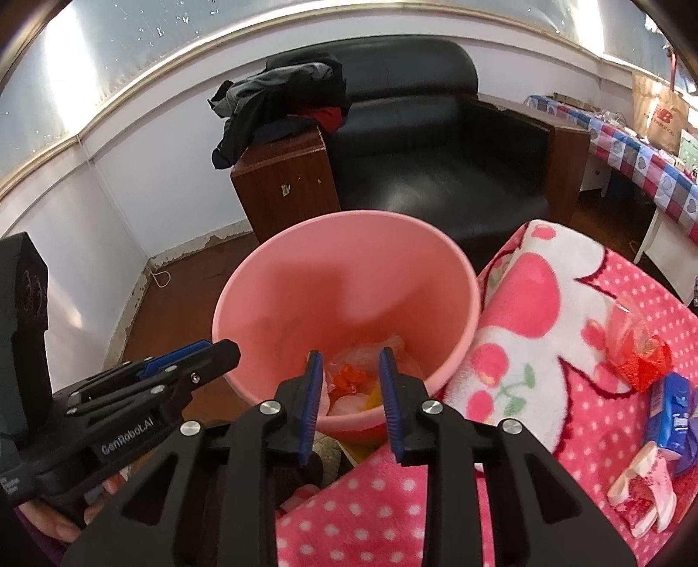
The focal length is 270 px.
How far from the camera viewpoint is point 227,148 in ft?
2.038

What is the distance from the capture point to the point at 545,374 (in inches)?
6.15

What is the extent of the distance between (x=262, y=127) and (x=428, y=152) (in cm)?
54.4

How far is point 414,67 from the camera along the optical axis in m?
0.711

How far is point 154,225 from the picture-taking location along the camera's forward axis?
1.164m

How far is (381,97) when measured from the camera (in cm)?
76.5

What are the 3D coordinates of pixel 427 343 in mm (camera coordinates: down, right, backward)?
(72, 100, -331)

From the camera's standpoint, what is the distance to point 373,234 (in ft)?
0.940

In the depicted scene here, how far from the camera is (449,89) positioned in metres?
0.755

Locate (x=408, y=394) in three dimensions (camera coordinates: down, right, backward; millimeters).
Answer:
(38, 21, -89)

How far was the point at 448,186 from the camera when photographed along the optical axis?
0.633m

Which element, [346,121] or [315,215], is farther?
[346,121]

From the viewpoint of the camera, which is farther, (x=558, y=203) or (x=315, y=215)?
(x=558, y=203)

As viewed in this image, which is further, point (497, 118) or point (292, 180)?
point (497, 118)

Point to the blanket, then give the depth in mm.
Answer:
(567, 392), 140 mm

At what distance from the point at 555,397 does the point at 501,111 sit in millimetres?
788

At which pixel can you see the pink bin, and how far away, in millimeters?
(340, 271), 320 millimeters

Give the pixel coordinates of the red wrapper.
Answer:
[641, 353]

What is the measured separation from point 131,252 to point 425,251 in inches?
62.13

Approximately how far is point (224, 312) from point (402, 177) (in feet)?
2.086
